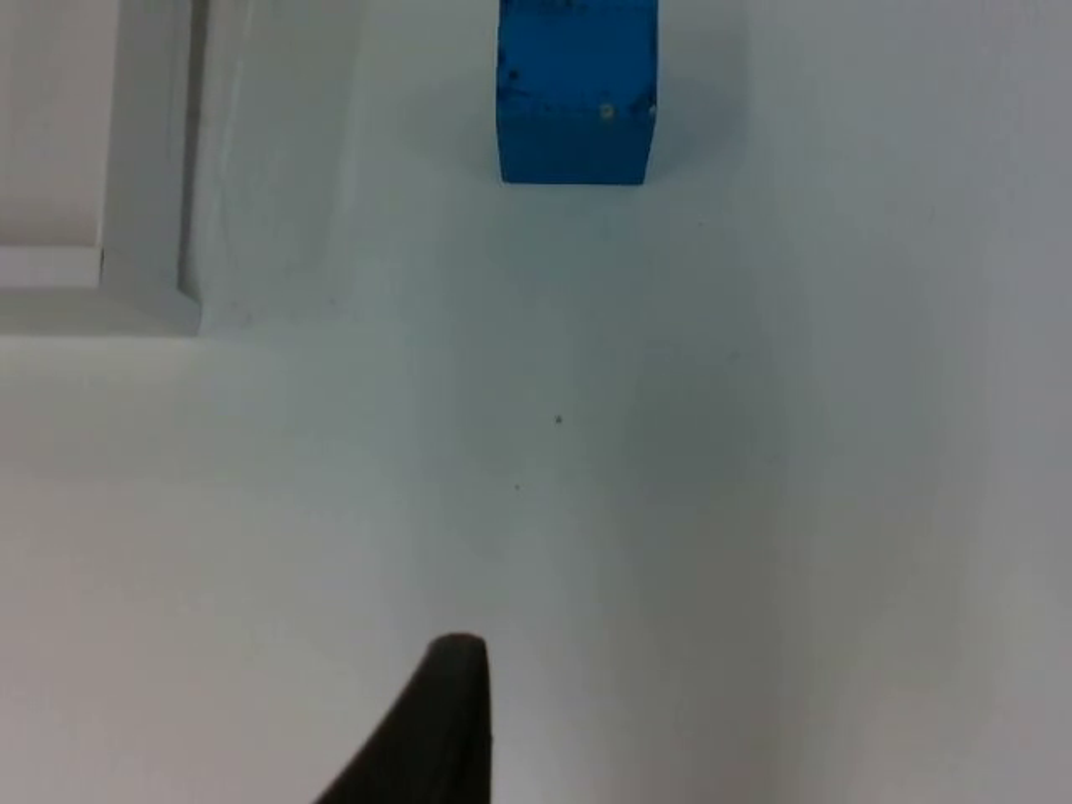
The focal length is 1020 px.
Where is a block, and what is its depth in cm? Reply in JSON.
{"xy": [577, 94], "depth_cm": 31.8}
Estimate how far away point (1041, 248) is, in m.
0.360
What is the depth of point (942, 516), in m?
0.342
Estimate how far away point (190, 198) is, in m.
0.369
